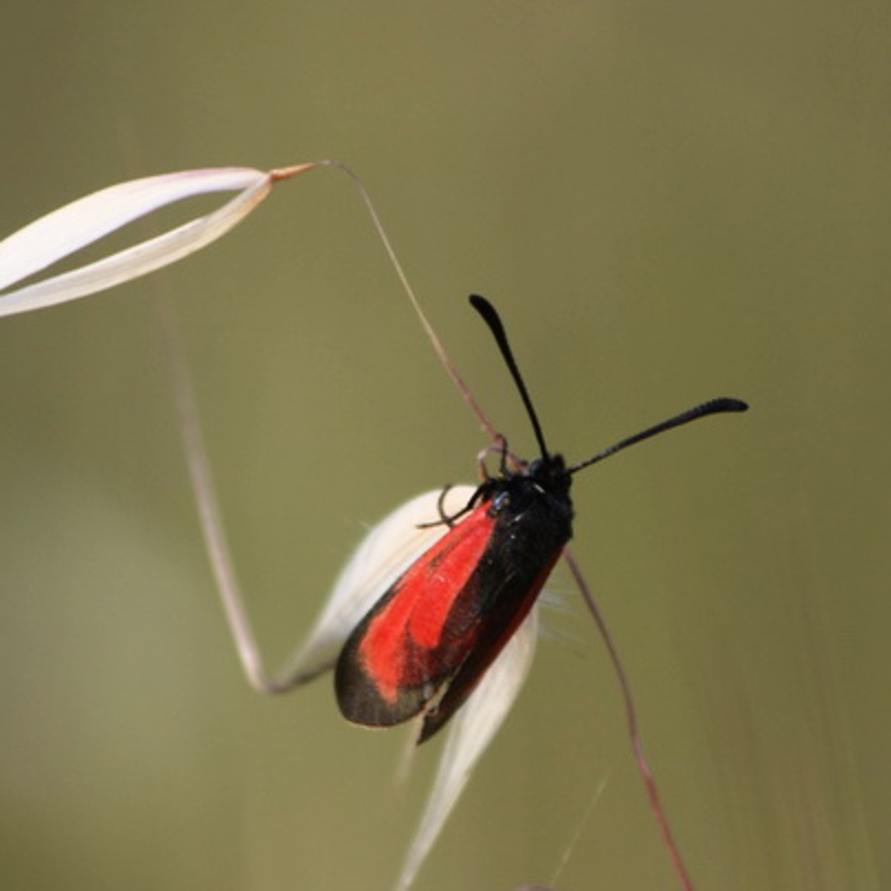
the red and black moth at (470, 578) longest visible dimension (mm)	23
the red and black moth at (470, 578) to the white papery husk at (49, 250) straight line (mm)	26
